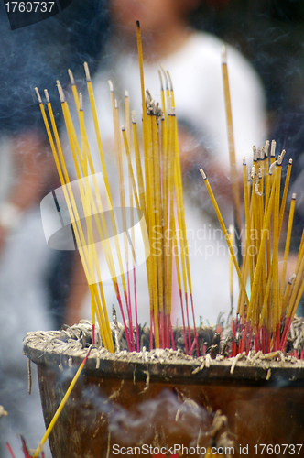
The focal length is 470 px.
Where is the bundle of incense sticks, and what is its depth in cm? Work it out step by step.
Location: (140, 193)
Endpoints: (137, 23), (151, 347)
Size in the image = sqrt((151 - 137)^2 + (347 - 23)^2) = 324 px
Real size ≈ 29.9 cm
Depth = focal length * real size / size in the image = 470 * 29.9 / 324 = 43.4 cm
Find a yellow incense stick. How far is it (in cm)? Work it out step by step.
Location: (231, 140)
Endpoints: (223, 45), (238, 232)
Size in the image = sqrt((238 - 223)^2 + (232 - 45)^2) = 188 px
Real size ≈ 16.8 cm
Depth = focal length * real size / size in the image = 470 * 16.8 / 188 = 42.0 cm
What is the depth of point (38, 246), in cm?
55.9
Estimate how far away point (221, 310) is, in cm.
57.2
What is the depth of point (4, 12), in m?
0.542
